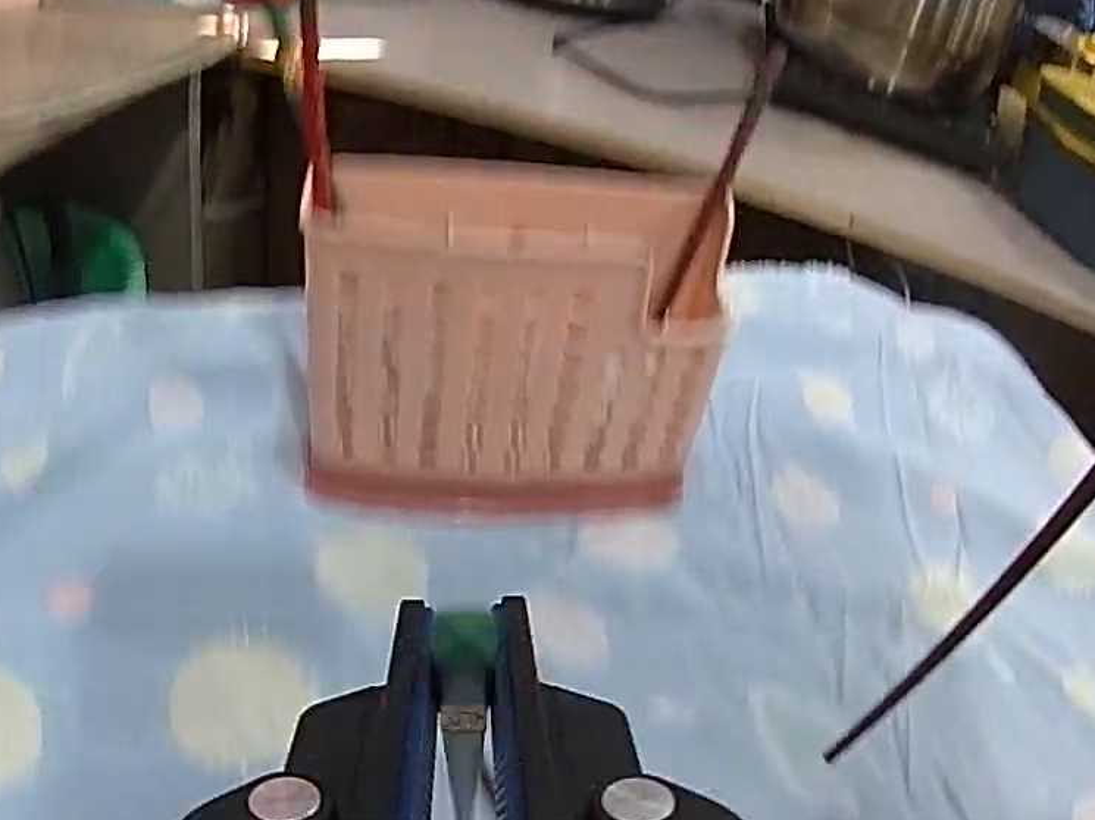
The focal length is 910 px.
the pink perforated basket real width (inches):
7
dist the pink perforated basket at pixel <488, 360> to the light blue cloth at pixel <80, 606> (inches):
8
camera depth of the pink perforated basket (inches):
15
